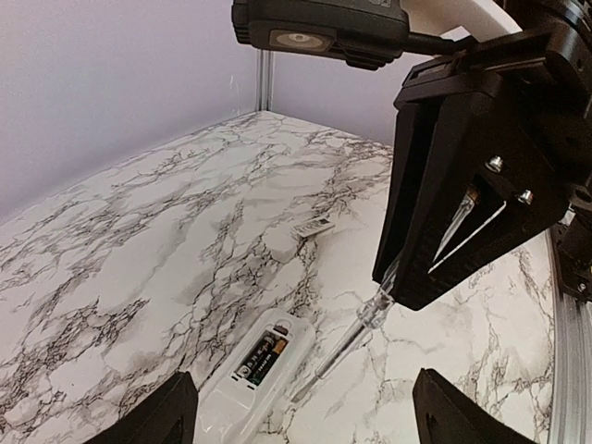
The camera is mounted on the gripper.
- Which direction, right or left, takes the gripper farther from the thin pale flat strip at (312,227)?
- left
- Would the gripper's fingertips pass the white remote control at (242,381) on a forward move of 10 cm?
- yes
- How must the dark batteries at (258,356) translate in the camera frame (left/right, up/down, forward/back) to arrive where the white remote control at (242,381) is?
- 0.9 cm left, 1.2 cm down, 2.0 cm back
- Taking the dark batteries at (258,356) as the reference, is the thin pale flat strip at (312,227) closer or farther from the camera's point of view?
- farther
